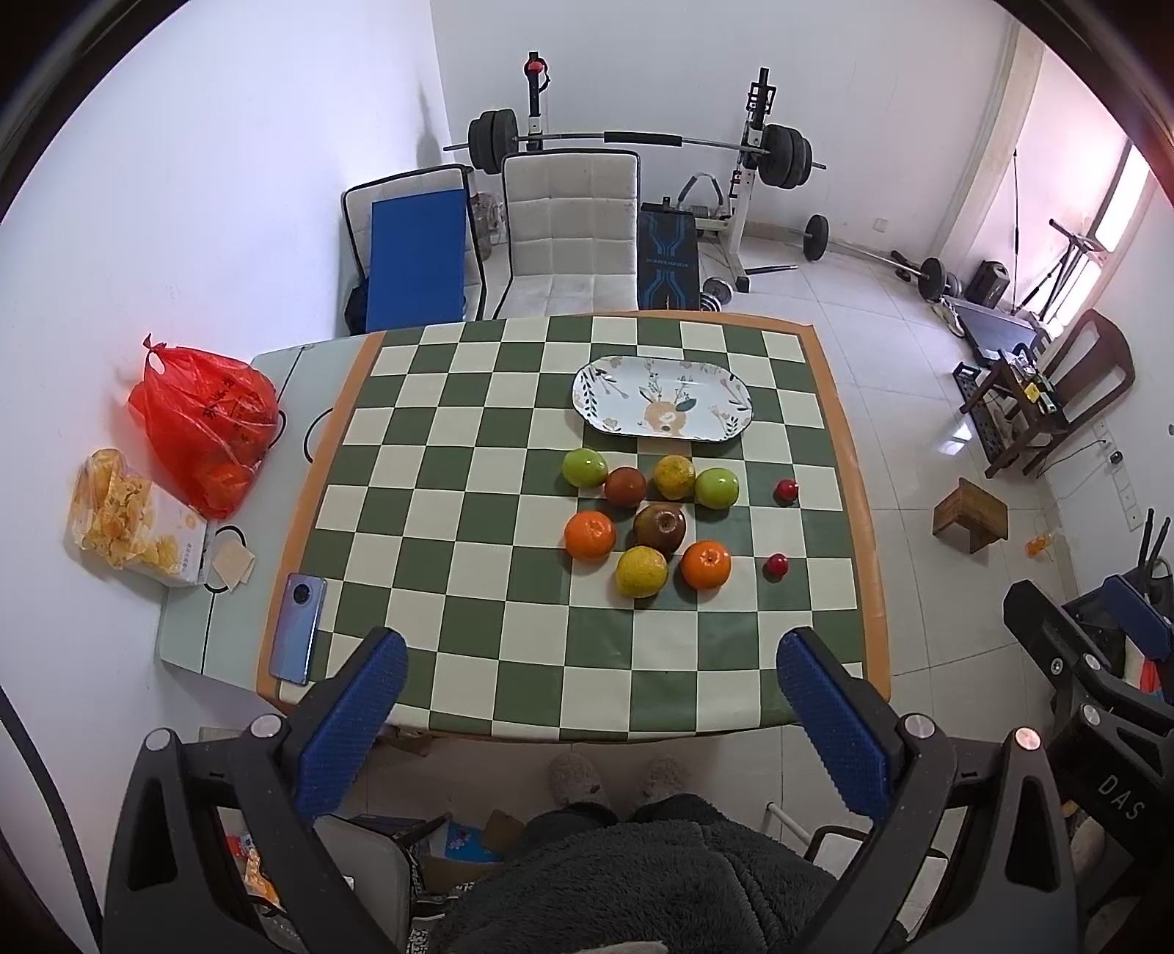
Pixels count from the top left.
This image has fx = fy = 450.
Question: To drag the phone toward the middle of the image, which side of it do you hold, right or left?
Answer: Right.

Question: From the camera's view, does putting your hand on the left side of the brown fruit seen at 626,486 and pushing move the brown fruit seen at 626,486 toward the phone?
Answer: No.

